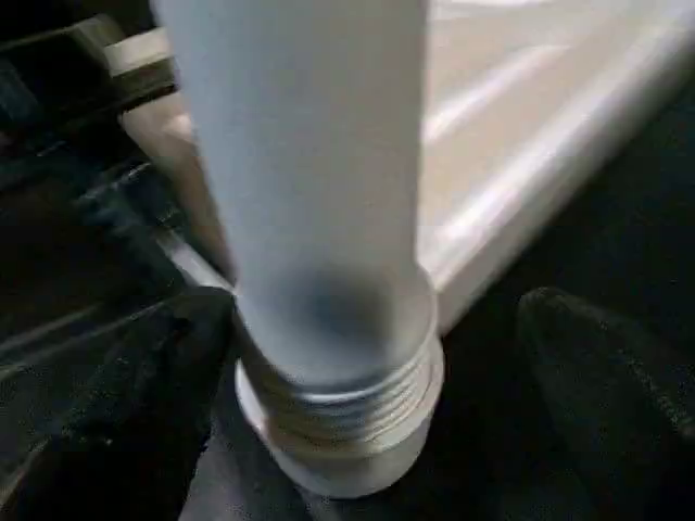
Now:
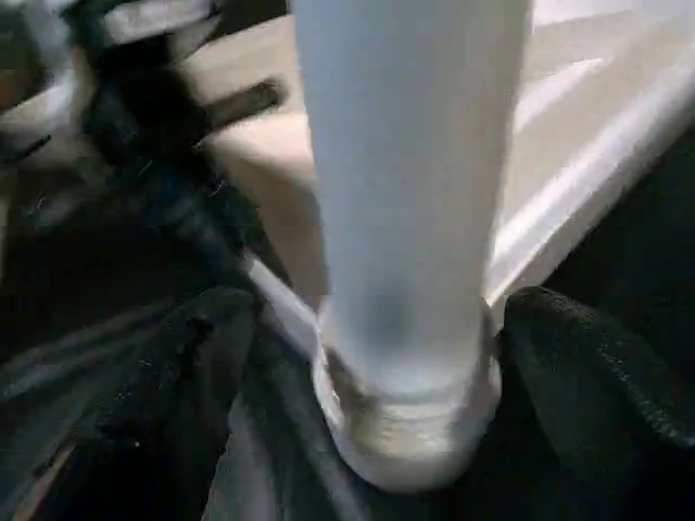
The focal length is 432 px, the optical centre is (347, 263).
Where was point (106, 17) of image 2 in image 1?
out of view
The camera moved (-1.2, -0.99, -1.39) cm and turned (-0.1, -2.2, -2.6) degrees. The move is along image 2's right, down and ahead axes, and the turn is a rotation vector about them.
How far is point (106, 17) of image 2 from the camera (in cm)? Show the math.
Match in image 1: out of view, so can't triangulate
Depth by eye ≈ 16.9 cm
